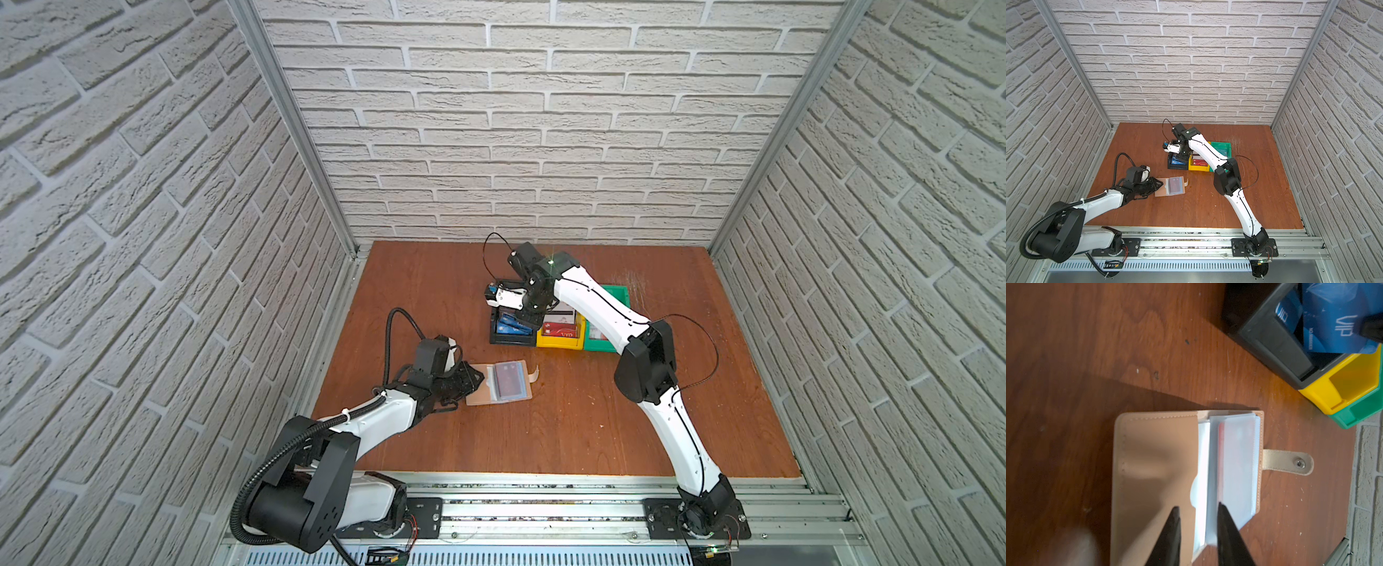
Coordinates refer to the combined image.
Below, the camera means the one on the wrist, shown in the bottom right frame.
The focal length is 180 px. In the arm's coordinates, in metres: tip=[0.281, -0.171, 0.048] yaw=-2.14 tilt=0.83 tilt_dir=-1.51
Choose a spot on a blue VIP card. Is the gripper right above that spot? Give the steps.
Blue VIP card: pixel (1352, 305)
Going straight down, the gripper lands at: (1167, 494)
Error right in the image ≈ 0.131 m
Error up in the image ≈ 0.129 m
Image right, in the arm's axes = (cos(yaw), sin(yaw)) = (cos(-2.14), sin(-2.14)) = (-0.539, -0.842)
Image up, in the arm's axes = (-sin(yaw), cos(yaw)) = (0.842, -0.539)
Move = error right × image right + error up × image up = 0.131 × (-0.539, -0.842) + 0.129 × (0.842, -0.539) = (0.038, -0.180) m
Target = tip + move = (0.281, -0.171) + (0.038, -0.180) = (0.319, -0.351) m
Length of the move = √(0.038² + (-0.180)²) = 0.184 m
Lined up (within 0.02 m)? 0.184 ≥ 0.02, so no
